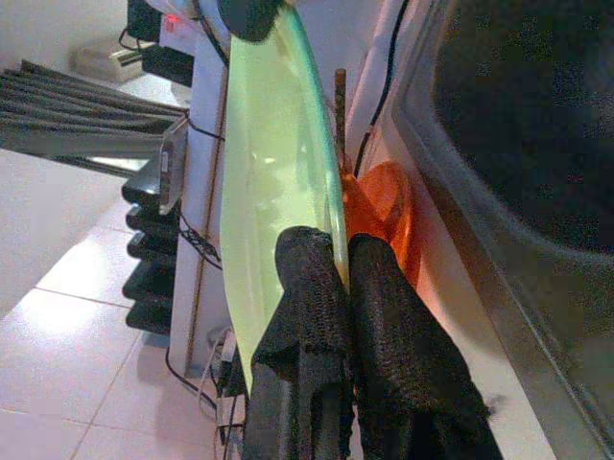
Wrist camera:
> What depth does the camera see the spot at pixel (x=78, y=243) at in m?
1.033
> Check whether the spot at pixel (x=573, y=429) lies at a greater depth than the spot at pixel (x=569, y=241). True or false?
False.
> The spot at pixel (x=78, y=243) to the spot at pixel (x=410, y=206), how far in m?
1.025
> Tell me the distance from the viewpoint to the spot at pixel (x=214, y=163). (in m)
0.524
